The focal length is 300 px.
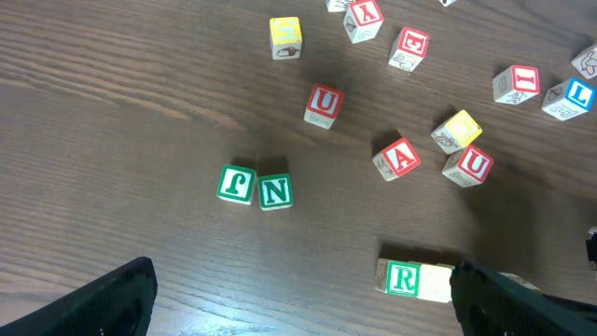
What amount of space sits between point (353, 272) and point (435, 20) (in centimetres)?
30.9

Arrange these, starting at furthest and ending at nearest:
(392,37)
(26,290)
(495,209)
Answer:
(392,37)
(495,209)
(26,290)

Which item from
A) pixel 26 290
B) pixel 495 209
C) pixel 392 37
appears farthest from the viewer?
pixel 392 37

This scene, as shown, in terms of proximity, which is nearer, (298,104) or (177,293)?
(177,293)

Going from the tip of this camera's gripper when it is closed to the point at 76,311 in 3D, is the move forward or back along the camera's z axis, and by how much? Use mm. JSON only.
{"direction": "back", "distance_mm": 28}

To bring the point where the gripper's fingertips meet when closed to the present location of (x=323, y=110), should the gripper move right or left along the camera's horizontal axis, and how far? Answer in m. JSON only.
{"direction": "right", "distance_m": 0.023}

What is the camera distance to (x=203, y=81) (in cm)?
32.1

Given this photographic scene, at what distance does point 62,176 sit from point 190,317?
182mm

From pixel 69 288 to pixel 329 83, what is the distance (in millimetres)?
321

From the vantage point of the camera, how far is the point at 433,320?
293 millimetres

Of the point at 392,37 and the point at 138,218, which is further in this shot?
the point at 392,37

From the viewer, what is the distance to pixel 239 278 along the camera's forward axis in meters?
0.285

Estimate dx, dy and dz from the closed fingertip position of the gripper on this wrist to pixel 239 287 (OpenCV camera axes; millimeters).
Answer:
(-56, 78, 188)

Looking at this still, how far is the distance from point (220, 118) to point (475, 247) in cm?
29.6

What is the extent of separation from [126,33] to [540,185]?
1.583 feet

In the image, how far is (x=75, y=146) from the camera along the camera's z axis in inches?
11.65

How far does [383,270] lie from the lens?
280 mm

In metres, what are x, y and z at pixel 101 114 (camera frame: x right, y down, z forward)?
(-0.202, -0.055, 0.304)

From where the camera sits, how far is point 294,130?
1.046 ft

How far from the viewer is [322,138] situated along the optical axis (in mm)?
320

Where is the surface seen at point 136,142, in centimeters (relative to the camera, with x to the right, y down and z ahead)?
(-16.4, -2.6, 30.2)

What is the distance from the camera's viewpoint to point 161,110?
12.23 inches

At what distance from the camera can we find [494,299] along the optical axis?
71 mm

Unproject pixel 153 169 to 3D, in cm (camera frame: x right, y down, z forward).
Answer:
(-14.5, 0.1, 29.8)

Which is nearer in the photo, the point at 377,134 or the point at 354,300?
the point at 354,300

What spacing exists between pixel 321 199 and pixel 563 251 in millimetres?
265

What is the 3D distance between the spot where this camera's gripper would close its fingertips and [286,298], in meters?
0.210
